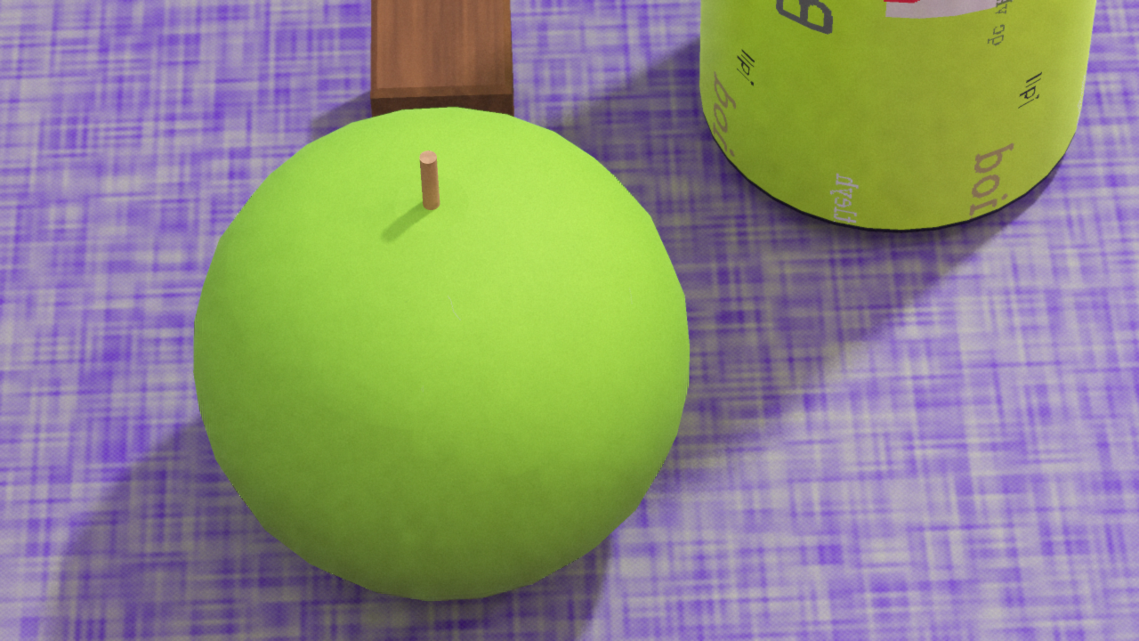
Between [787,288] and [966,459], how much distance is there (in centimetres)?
4.5

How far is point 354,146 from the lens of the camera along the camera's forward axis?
54.0 centimetres

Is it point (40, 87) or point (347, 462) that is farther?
point (40, 87)

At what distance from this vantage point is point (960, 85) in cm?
58.2

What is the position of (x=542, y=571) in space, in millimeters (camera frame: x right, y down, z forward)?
(-4, 38, 544)

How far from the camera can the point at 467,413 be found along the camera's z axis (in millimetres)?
519

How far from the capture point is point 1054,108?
23.72 inches

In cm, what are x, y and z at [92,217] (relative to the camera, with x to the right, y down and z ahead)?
(-8.2, -1.8, 62.0)

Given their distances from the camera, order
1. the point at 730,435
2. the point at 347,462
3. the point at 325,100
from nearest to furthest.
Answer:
the point at 347,462 → the point at 730,435 → the point at 325,100

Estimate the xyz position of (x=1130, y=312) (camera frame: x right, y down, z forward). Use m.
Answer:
(0.093, -0.001, 0.603)

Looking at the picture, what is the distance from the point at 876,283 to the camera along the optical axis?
23.93 inches

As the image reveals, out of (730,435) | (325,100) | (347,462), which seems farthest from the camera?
(325,100)

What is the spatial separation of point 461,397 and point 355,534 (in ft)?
0.093

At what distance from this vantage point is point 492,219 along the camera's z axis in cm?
52.7

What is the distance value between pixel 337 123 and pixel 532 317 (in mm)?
121

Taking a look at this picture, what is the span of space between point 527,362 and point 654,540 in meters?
0.065

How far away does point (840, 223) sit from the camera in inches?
24.02

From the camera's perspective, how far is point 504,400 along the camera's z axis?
1.706 feet

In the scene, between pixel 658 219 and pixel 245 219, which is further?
pixel 658 219

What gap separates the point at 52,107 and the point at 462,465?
0.149 meters

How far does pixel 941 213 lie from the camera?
60.6 centimetres

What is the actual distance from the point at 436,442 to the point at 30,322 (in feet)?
0.369

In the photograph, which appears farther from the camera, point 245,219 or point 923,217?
point 923,217
